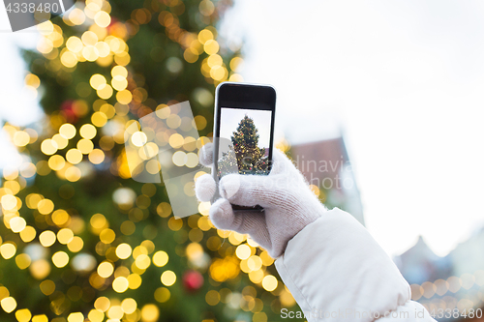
the smartphone at (243,131) distance to camera: 0.301 m
sensor-to-white glove at (264,193) distance: 0.269 m
camera proximity the point at (64,243) vs the point at (248,228): the point at (248,228)
the point at (105,210) camera depth: 0.426 m
the point at (73,233) distance from viewpoint: 0.423 m
